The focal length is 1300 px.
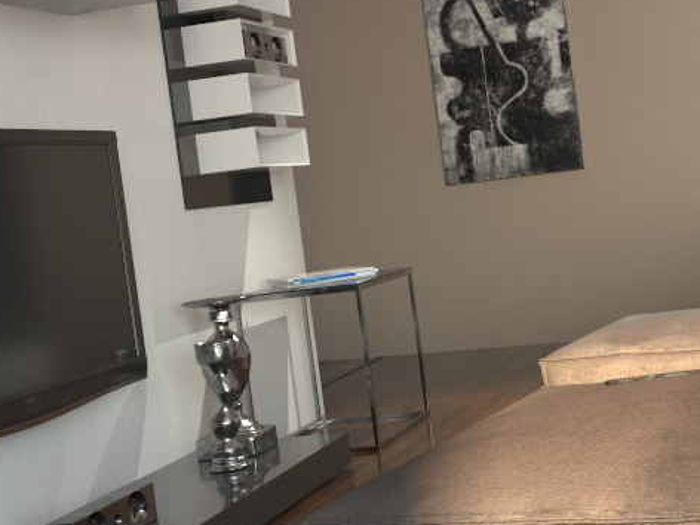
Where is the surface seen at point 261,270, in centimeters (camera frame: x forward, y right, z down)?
(493, -32, 3)

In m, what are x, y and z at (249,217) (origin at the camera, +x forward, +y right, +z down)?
(4.89, -0.36, -0.17)

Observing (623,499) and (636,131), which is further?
(636,131)

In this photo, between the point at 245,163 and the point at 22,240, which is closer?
the point at 22,240

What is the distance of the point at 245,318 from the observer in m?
4.76

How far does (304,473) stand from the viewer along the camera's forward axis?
387 centimetres

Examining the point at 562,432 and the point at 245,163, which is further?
the point at 245,163

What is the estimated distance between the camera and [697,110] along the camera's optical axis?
19.8 ft

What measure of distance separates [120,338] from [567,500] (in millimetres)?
2126

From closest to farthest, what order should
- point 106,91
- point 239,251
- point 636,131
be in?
1. point 106,91
2. point 239,251
3. point 636,131

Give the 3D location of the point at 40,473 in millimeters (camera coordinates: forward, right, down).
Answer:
(3534, -775, 538)

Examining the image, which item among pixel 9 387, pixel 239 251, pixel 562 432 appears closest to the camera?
pixel 562 432

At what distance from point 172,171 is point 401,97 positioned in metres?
2.63

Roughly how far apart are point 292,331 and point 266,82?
99 centimetres

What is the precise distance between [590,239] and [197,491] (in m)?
3.24

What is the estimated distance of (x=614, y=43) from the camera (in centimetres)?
622

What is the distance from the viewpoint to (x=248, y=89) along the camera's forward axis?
4.44 metres

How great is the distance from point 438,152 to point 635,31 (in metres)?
1.21

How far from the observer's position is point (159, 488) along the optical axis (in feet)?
12.4

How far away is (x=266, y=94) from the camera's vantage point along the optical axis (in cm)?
490

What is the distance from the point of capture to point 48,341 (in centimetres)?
338

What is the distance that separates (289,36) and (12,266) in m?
1.87

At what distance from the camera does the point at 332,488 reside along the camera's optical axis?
12.9 feet
